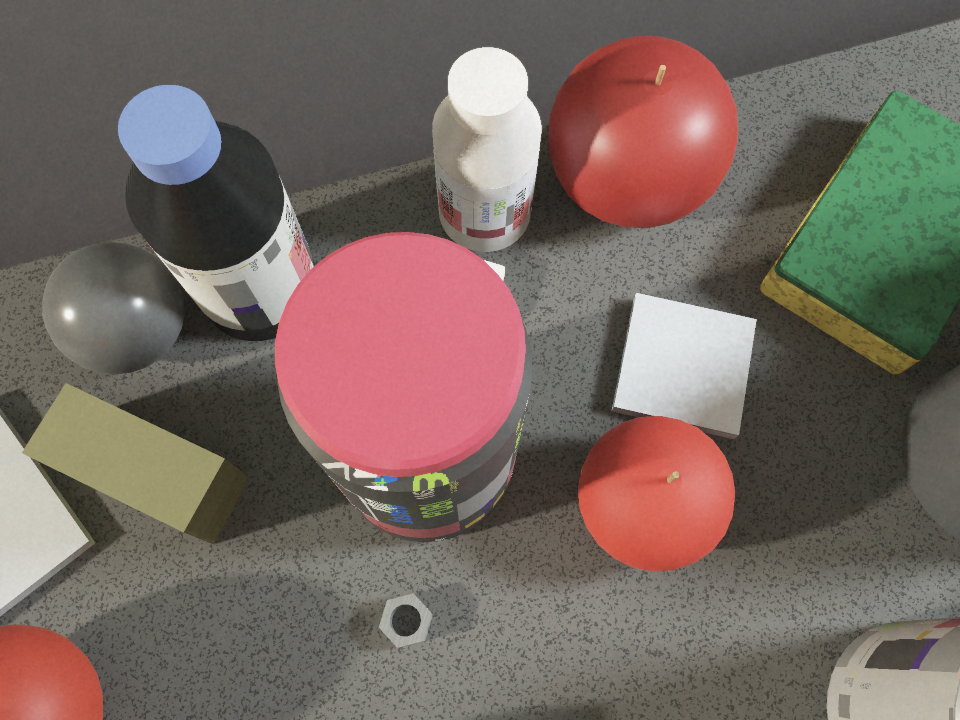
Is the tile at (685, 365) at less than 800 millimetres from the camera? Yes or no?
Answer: Yes.
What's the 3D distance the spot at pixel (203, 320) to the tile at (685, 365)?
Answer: 222 millimetres.
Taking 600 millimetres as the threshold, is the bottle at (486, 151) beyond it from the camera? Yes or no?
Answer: No.
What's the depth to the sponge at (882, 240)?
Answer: 400 millimetres.
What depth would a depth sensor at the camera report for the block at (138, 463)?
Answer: 353 millimetres.
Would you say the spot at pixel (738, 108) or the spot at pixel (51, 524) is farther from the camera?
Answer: The spot at pixel (738, 108).
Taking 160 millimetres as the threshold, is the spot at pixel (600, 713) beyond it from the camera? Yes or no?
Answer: Yes.
